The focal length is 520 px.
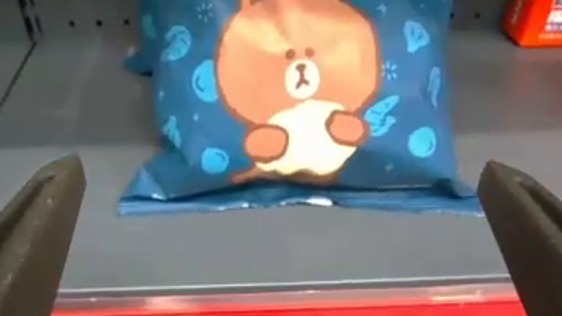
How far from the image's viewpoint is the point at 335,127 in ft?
0.885

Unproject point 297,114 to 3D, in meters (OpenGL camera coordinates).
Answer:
(0.008, 0.022, -0.265)

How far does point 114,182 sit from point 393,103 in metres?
0.170

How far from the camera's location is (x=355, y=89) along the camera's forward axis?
0.269 m

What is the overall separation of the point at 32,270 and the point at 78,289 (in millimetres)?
173

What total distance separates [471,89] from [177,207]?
0.256m

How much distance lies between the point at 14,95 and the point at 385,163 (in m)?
0.279

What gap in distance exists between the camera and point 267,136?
266 millimetres

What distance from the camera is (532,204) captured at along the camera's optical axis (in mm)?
107

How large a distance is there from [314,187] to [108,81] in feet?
0.645

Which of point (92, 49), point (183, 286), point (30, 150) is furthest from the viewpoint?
point (92, 49)

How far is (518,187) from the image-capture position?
4.43 inches

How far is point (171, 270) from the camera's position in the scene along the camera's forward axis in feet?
0.847

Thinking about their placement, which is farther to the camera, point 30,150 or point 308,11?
point 30,150

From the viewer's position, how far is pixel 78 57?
41.9 cm

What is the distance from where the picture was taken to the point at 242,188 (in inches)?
11.58

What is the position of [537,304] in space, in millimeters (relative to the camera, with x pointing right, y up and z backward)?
(49, -28, -100)

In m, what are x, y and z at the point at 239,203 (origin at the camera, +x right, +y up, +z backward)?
(-0.025, -0.026, -0.293)

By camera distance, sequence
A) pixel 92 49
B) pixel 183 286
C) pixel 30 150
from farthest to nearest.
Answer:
1. pixel 92 49
2. pixel 30 150
3. pixel 183 286

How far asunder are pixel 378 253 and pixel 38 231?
0.209 meters

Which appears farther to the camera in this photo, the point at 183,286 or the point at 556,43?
the point at 556,43

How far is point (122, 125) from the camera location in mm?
353

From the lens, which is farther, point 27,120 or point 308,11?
point 27,120
